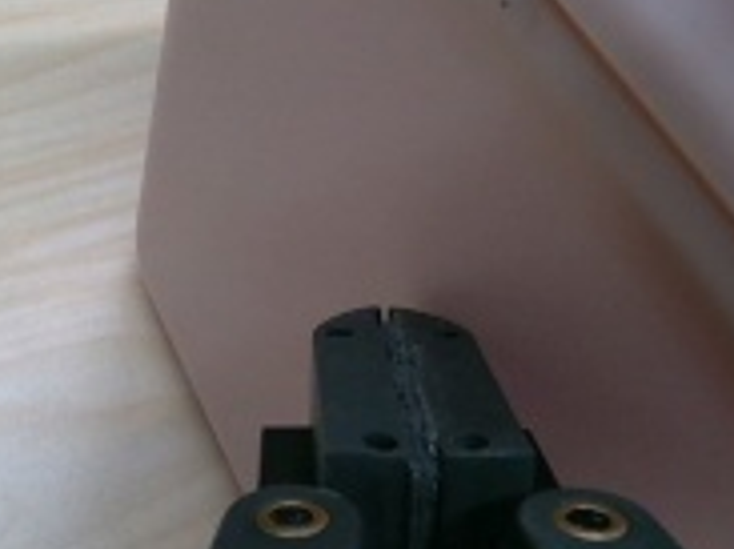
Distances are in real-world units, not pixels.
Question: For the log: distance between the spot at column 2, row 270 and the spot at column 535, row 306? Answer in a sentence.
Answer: Going straight from the spot at column 2, row 270 to the spot at column 535, row 306 covers 14.0cm.

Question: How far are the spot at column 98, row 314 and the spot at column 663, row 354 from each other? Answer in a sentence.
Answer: The distance of the spot at column 98, row 314 from the spot at column 663, row 354 is about 14.0cm.

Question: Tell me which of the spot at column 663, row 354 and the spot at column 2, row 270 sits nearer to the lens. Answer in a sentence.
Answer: When the spot at column 663, row 354 and the spot at column 2, row 270 are compared by distance to the camera, the closer is the spot at column 663, row 354.

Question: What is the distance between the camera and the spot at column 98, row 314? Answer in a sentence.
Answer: From the lens, the spot at column 98, row 314 is about 19.1cm away.

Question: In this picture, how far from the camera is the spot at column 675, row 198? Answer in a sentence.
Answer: The distance from the camera to the spot at column 675, row 198 is 7.9cm.

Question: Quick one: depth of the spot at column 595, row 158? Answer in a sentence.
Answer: From where the picture was taken, the spot at column 595, row 158 is about 8.3cm away.

